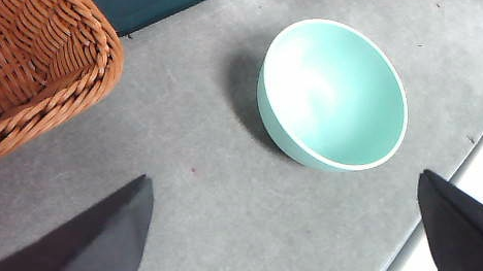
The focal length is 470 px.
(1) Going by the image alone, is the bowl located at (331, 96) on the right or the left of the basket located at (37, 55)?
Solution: right
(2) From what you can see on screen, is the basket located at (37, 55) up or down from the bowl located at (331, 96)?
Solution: up
